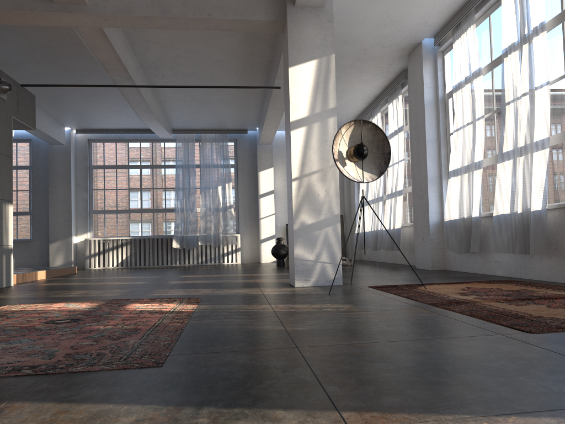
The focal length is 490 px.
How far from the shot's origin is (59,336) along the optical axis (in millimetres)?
2942

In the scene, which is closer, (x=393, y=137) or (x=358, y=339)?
(x=358, y=339)

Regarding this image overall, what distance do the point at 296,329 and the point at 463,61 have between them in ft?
20.1

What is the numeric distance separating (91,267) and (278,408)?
44.3 ft

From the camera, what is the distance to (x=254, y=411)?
153 centimetres

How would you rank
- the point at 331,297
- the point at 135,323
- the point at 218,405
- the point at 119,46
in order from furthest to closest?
the point at 119,46 → the point at 331,297 → the point at 135,323 → the point at 218,405

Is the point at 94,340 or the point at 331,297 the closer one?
the point at 94,340

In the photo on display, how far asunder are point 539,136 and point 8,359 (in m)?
5.49

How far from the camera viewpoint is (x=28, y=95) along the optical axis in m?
8.53

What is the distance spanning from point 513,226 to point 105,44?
6156mm

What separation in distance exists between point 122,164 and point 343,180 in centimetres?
662

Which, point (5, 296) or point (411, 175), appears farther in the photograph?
point (411, 175)

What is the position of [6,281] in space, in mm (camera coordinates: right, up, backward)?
(-4587, -906, -7562)

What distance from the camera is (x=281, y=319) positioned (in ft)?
11.0

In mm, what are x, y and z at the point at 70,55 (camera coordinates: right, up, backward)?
(-4106, 2951, -8627)

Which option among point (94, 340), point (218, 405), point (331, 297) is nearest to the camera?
point (218, 405)

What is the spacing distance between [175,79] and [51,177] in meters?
5.95

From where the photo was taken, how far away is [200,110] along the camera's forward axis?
12376mm

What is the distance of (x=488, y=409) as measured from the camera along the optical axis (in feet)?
4.85

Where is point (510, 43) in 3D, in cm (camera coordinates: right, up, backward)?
(264, 228, -623)

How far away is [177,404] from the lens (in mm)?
1621

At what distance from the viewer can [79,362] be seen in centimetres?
225

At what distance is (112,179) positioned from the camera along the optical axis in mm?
14199
